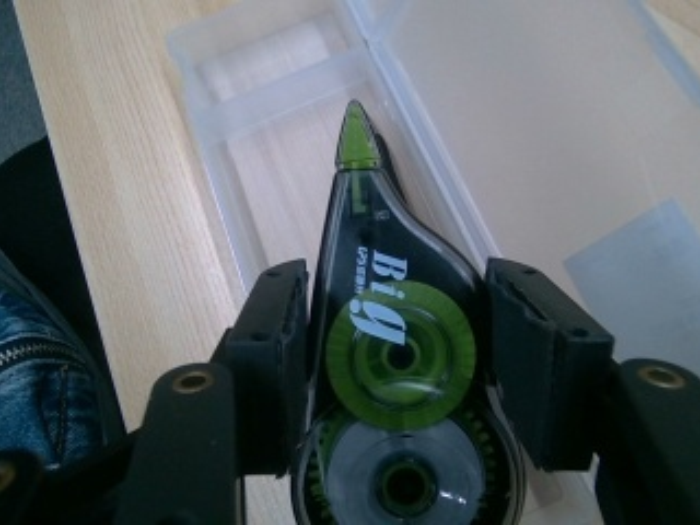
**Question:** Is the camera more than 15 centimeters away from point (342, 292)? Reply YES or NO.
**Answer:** NO

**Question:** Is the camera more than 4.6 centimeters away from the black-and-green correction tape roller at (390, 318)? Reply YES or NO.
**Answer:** YES

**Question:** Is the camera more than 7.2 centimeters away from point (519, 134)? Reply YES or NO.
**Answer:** YES

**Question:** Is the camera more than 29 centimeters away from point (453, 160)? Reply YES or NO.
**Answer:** NO

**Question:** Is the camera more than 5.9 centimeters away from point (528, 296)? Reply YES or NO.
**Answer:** YES

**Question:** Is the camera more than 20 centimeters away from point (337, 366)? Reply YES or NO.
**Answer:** NO

